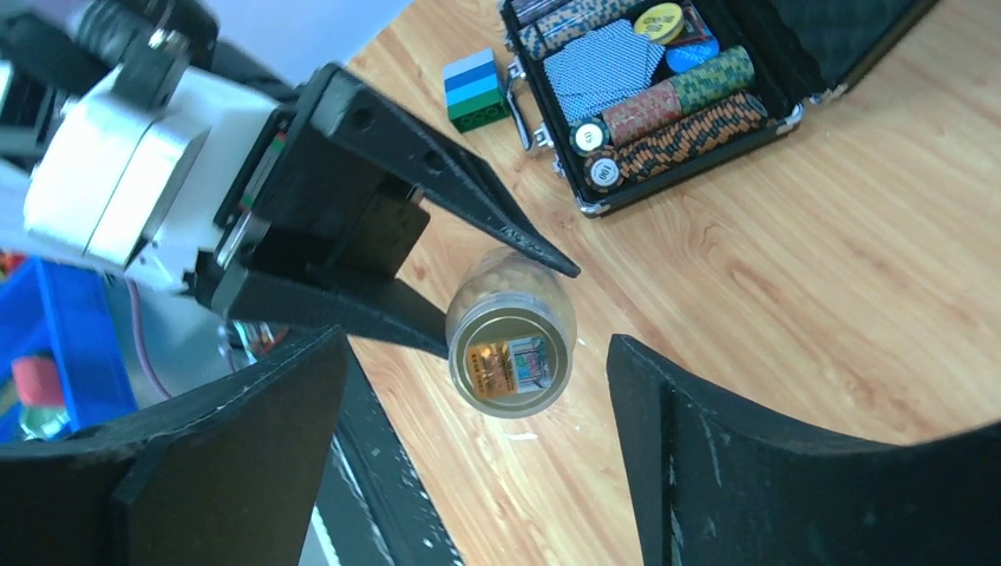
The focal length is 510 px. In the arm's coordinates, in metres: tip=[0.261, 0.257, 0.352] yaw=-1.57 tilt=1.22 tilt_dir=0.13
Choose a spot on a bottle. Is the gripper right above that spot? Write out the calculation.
Bottle: at (512, 317)
Spot straight below the gripper: (489, 348)
Gap right in the picture ≈ 0.008 m
Gap up in the picture ≈ 0.009 m
Picture right, in the arm's axes = (cos(yaw), sin(yaw)) = (cos(-1.57), sin(-1.57)) = (0.001, -1.000)
Picture up, in the arm's axes = (-sin(yaw), cos(yaw)) = (1.000, 0.001)
Move = gap right × picture right + gap up × picture up = 0.008 × (0.001, -1.000) + 0.009 × (1.000, 0.001) = (0.009, -0.008) m
Goal = tip + move = (0.261, 0.257) + (0.009, -0.008) = (0.270, 0.249) m
Length of the move = √(0.009² + (-0.008)²) = 0.012 m
Lined up (within 0.02 m)? 0.012 < 0.02, so yes
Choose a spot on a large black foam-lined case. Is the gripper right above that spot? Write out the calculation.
Large black foam-lined case: at (815, 41)
Spot straight below the gripper: (489, 348)
Gap right in the picture ≈ 0.193 m
Gap up in the picture ≈ 0.293 m
Picture right, in the arm's axes = (cos(yaw), sin(yaw)) = (cos(-1.57), sin(-1.57)) = (0.001, -1.000)
Picture up, in the arm's axes = (-sin(yaw), cos(yaw)) = (1.000, 0.001)
Move = gap right × picture right + gap up × picture up = 0.193 × (0.001, -1.000) + 0.293 × (1.000, 0.001) = (0.293, -0.193) m
Goal = tip + move = (0.261, 0.257) + (0.293, -0.193) = (0.554, 0.064) m
Length of the move = √(0.293² + (-0.193)²) = 0.351 m
Lined up (within 0.02 m)? 0.351 ≥ 0.02, so no
